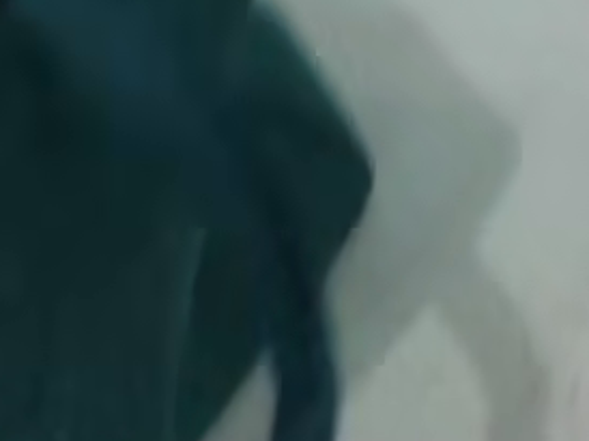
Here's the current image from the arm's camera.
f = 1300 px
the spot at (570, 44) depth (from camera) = 326 mm
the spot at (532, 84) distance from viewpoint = 324 mm
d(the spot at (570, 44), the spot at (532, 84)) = 14 mm
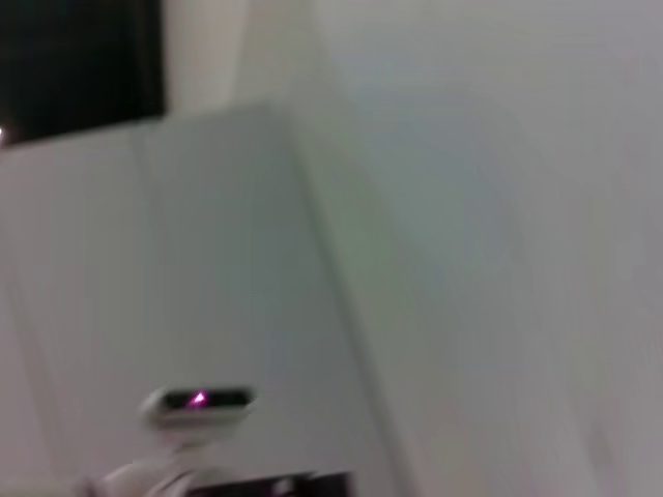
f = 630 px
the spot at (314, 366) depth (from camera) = 970 mm
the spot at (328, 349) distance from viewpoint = 984 mm
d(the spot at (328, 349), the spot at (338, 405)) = 87 mm
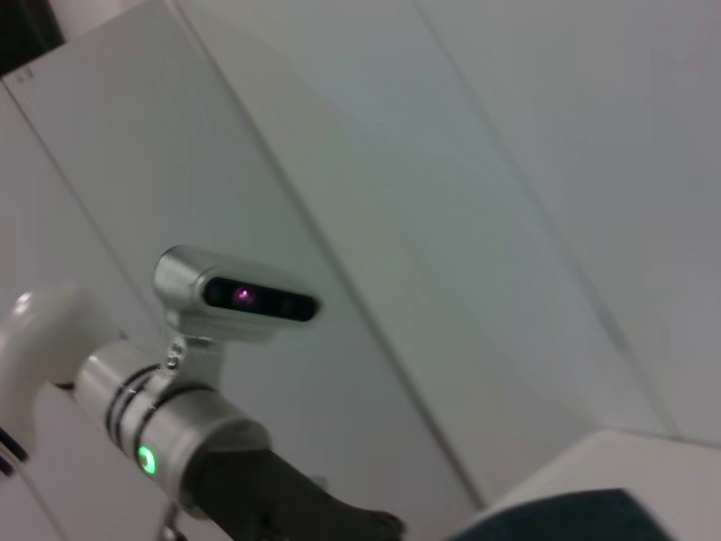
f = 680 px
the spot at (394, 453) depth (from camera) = 1318 mm
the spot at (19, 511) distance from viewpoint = 1200 mm
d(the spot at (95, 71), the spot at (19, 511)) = 807 mm
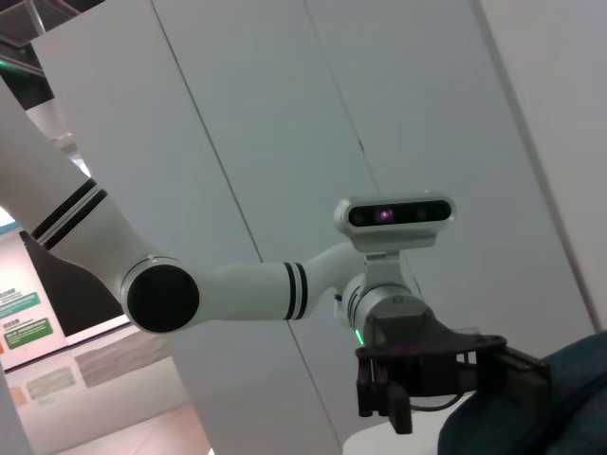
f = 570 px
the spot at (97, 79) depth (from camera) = 1489 mm
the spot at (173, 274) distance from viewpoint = 616 mm
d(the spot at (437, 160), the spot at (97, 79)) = 887 mm
